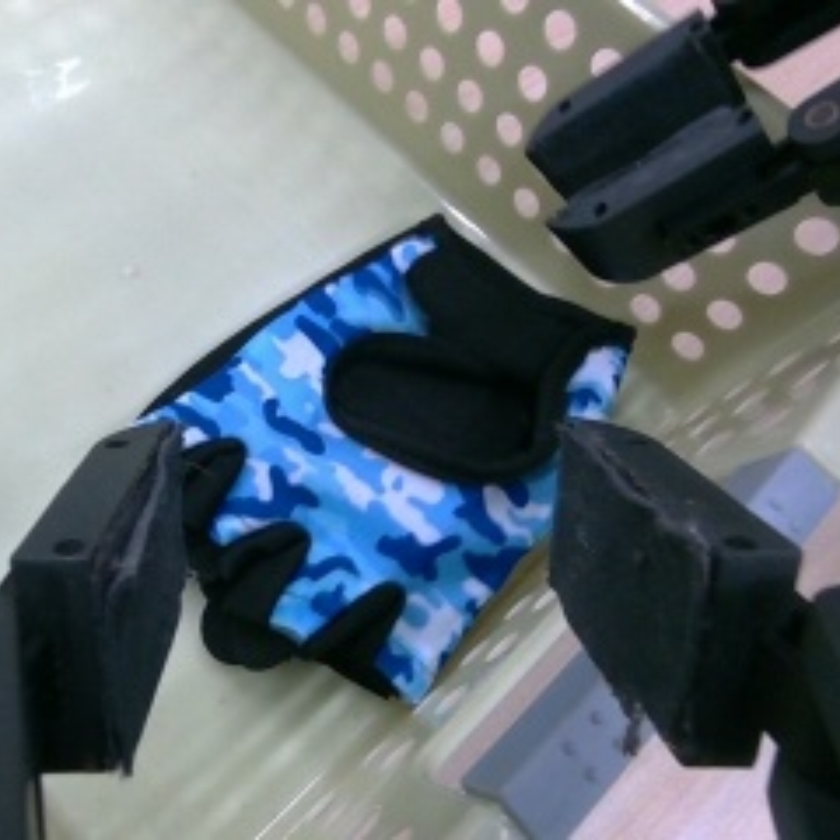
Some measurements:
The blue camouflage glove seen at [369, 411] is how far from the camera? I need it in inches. Around 7.2 inches.
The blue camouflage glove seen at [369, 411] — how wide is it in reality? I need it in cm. 9.1 centimeters or so.
